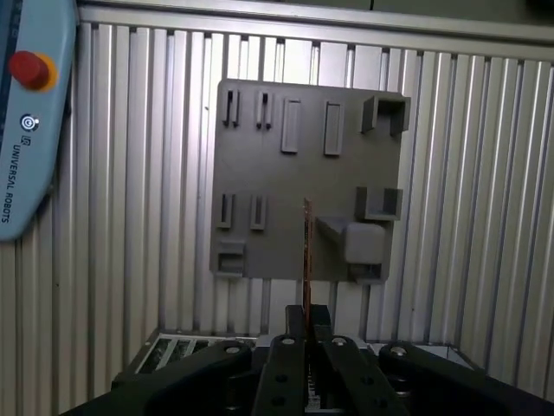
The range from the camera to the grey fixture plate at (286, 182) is 37.8 centimeters.
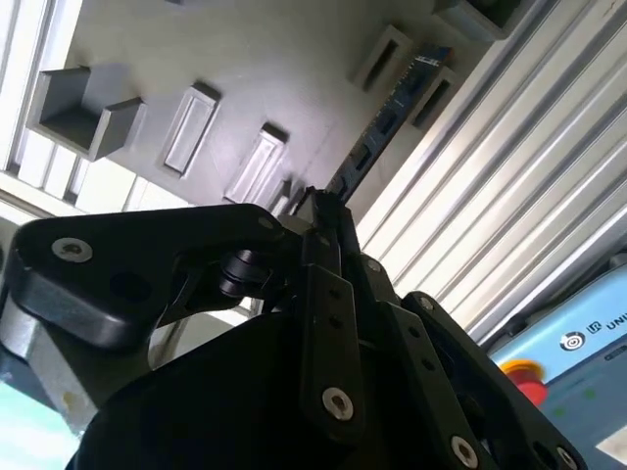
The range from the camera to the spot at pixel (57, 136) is 21.0 centimeters.
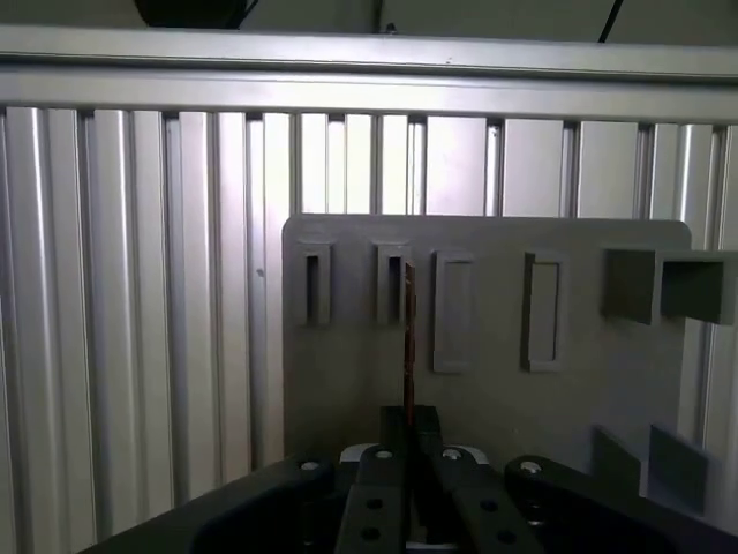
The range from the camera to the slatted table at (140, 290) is 22.2 centimeters.
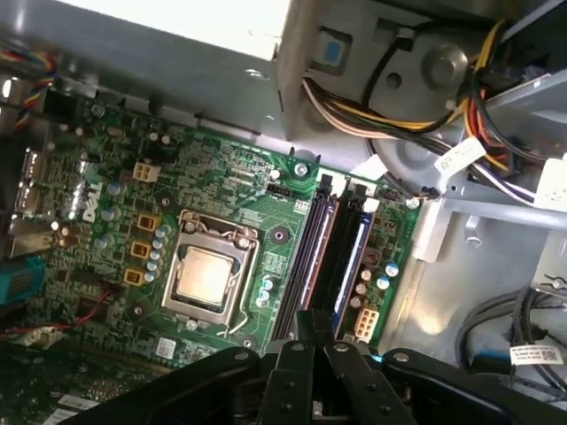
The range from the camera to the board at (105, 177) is 22.2 centimeters.
